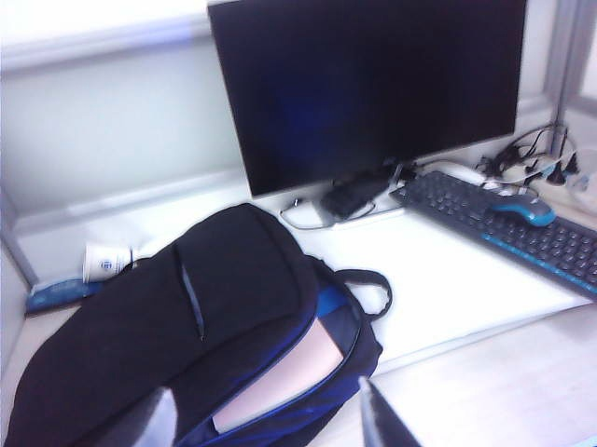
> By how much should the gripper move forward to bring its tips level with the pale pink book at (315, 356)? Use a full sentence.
In the gripper's forward direction, the gap from the tips to the pale pink book at (315, 356) measures 12.0 in.
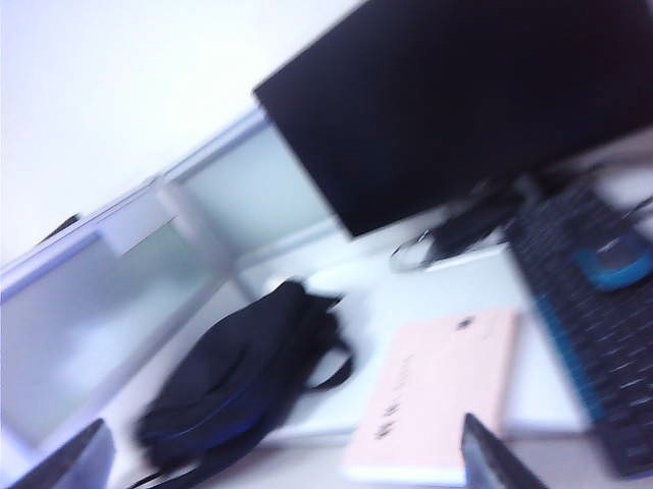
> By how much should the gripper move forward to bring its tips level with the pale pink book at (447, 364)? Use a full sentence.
In the gripper's forward direction, the gap from the tips to the pale pink book at (447, 364) measures 12.1 in.
